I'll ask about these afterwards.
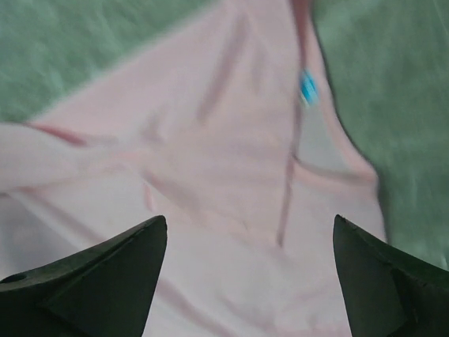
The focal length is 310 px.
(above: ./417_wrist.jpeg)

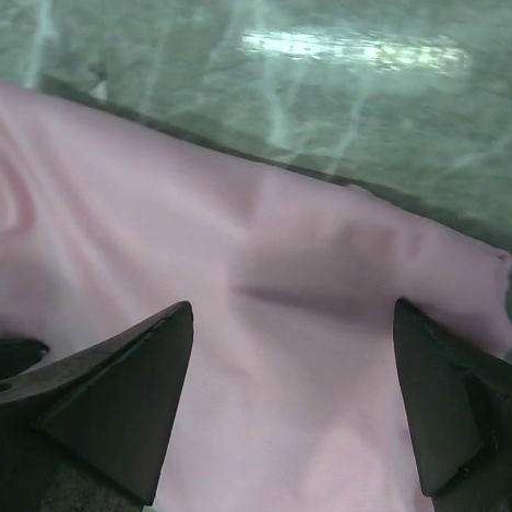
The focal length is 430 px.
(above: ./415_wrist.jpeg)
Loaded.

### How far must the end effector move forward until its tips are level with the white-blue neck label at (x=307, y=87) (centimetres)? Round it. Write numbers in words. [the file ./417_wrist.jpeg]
Fifteen centimetres.

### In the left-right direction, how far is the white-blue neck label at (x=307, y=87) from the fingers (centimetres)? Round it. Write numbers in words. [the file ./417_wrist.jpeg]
Right four centimetres.

